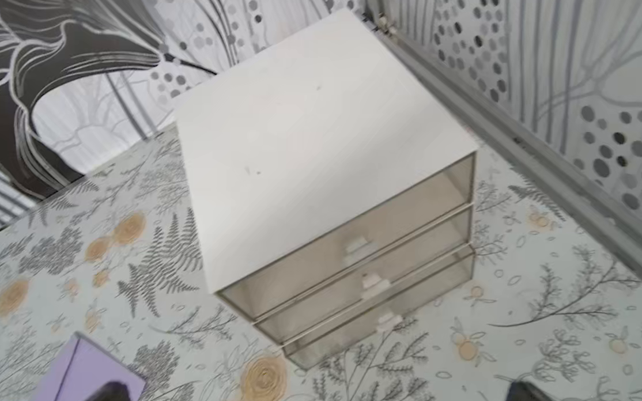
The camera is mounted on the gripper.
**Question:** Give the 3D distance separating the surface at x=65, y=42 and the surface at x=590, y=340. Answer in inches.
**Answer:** Approximately 22.2 inches

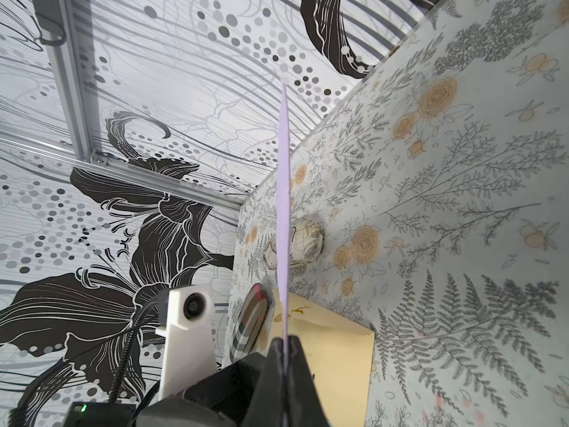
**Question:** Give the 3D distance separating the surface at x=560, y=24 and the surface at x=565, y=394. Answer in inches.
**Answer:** Approximately 9.6 inches

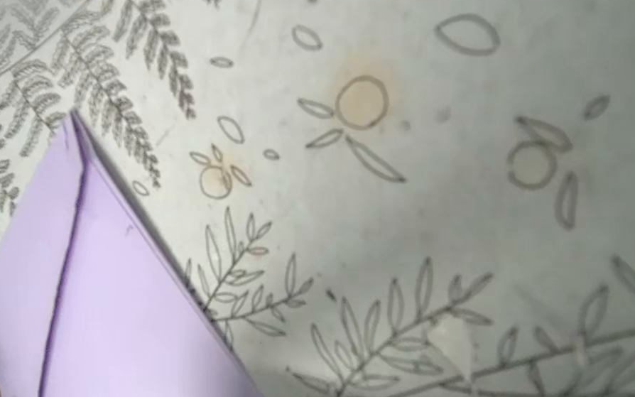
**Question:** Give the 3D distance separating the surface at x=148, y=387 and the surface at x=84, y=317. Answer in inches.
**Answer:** Approximately 1.0 inches

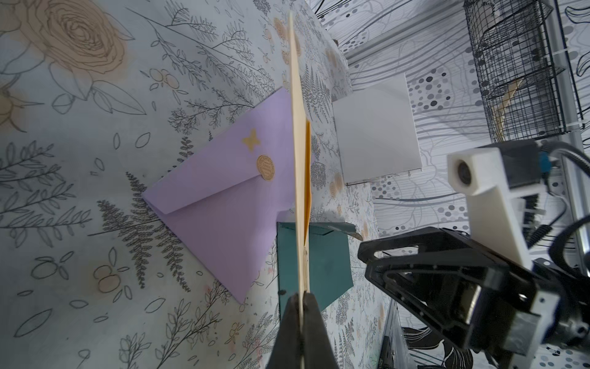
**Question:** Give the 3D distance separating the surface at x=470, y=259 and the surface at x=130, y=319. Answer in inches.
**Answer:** Approximately 8.5 inches

